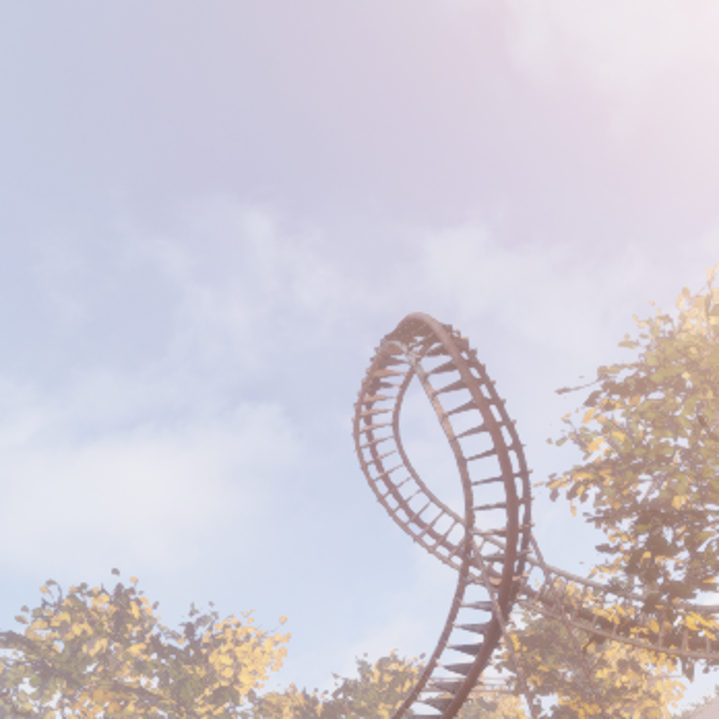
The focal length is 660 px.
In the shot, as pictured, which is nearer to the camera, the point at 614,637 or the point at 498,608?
the point at 498,608

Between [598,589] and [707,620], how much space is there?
419 cm

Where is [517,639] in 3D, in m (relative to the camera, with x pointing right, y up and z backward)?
(10.19, -17.95, -40.45)

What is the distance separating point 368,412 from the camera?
3180cm

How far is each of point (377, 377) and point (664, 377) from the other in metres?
12.4

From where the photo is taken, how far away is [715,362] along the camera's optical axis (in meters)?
24.4

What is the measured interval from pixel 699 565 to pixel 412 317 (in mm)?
14212

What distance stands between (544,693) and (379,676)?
24740mm

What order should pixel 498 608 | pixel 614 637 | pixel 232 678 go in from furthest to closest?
1. pixel 232 678
2. pixel 614 637
3. pixel 498 608

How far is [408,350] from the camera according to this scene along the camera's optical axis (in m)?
23.3

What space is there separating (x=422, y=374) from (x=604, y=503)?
14.5 metres

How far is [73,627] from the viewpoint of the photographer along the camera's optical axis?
236 ft

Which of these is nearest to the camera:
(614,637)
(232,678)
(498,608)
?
(498,608)

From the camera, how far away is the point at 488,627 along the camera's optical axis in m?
20.4

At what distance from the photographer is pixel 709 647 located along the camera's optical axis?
77.6 ft

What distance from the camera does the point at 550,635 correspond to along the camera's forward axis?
40810 millimetres

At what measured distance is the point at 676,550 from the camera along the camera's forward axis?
832 inches

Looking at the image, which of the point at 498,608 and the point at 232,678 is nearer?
the point at 498,608

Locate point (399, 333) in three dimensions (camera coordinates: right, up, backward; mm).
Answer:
(1750, 953, -26411)

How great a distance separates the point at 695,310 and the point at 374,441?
16.1 metres

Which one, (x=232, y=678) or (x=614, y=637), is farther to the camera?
(x=232, y=678)

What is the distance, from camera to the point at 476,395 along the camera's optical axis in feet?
67.5

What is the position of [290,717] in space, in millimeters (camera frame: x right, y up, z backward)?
(-6721, -36857, -67586)
